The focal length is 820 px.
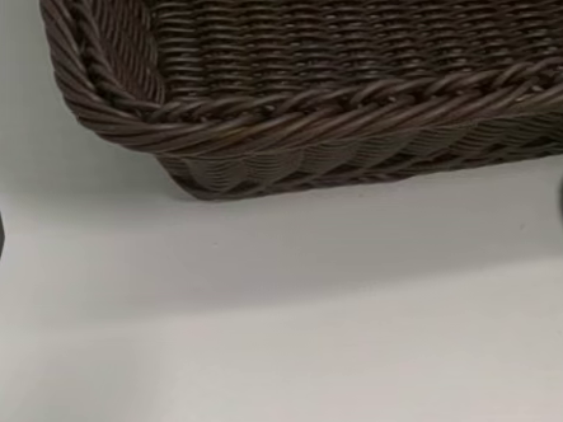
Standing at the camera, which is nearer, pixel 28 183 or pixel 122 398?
pixel 122 398

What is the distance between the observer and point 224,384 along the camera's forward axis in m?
0.303

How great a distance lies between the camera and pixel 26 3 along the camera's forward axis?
0.398 metres

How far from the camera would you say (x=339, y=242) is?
1.107 ft

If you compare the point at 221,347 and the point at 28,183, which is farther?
the point at 28,183

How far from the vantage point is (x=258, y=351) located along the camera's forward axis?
1.020 ft

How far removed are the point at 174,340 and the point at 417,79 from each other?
5.29 inches

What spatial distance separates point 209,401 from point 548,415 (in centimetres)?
12.6

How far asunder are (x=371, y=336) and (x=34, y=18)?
0.725 feet

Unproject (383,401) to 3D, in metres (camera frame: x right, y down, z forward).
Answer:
(0.037, 0.071, 0.304)

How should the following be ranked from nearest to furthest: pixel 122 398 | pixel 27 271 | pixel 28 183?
1. pixel 122 398
2. pixel 27 271
3. pixel 28 183

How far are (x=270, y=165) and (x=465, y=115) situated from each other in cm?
8.4

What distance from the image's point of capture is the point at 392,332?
318 mm

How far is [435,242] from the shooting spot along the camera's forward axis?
340 mm

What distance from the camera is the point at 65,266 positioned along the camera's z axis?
32.5cm

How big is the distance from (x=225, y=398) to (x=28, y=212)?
0.376 feet

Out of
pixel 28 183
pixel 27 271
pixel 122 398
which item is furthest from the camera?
pixel 28 183

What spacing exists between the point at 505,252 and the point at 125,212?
0.157 meters

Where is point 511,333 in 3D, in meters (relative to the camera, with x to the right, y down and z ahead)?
(0.089, 0.048, 0.321)

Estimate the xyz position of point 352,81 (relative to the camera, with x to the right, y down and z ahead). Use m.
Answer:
(0.031, -0.056, 0.365)

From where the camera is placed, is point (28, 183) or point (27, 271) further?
point (28, 183)

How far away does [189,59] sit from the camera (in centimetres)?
36.6

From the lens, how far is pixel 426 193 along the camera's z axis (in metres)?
0.352
